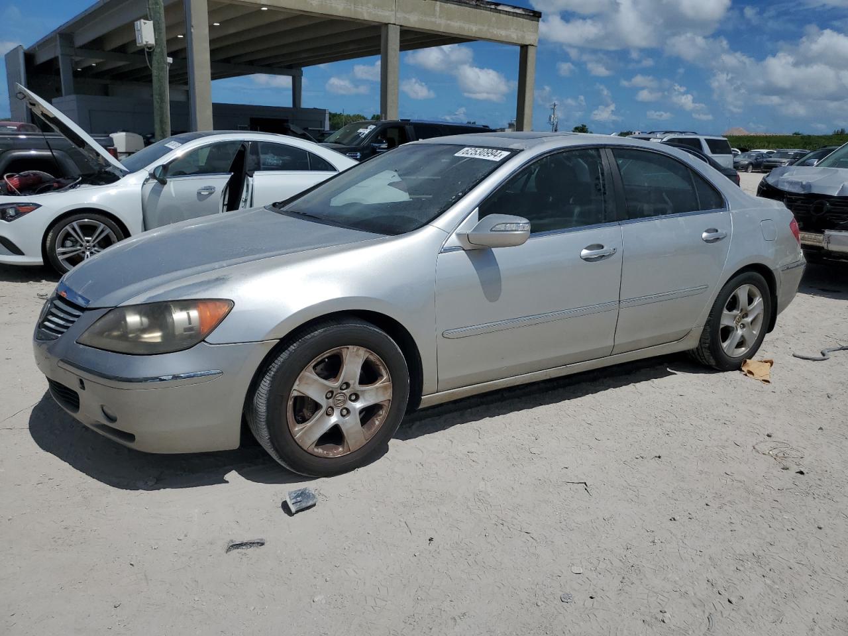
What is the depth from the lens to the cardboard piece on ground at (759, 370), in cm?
502.0
